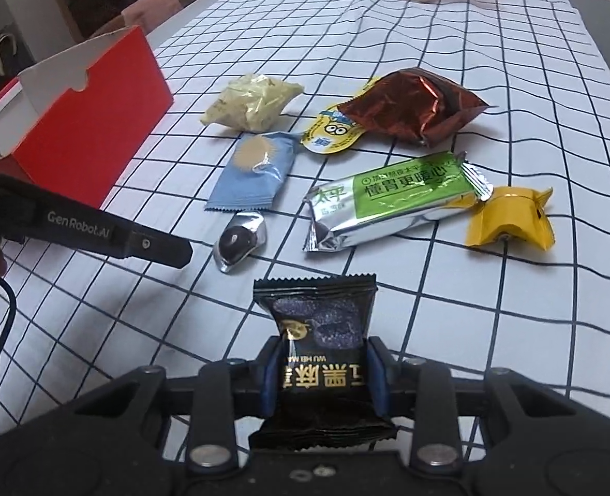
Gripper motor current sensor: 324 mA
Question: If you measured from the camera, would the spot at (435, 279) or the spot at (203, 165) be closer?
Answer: the spot at (435, 279)

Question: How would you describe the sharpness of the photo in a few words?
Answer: Slightly soft and grainy

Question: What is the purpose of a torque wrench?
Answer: A torque wrench is used to tighten a fastener to a specified torque.

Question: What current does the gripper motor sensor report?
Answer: The gripper motor sensor reports a current of 324 mA.

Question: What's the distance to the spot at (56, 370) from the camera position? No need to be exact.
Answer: 23 centimetres

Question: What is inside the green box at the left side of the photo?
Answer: The box at the left is red rather than green, and its contents cannot be clearly seen.

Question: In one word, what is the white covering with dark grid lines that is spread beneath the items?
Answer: Tablecloth

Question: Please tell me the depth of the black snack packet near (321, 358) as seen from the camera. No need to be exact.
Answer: 12 centimetres

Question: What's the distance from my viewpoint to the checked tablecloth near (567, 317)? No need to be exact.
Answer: 18 centimetres

